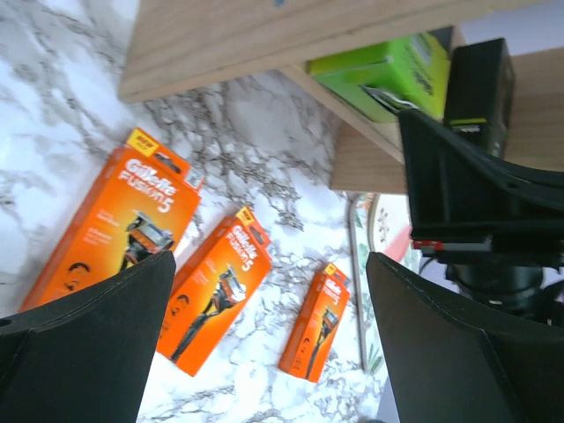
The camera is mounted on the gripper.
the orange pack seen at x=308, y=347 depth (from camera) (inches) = 23.1
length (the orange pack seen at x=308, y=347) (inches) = 7.8
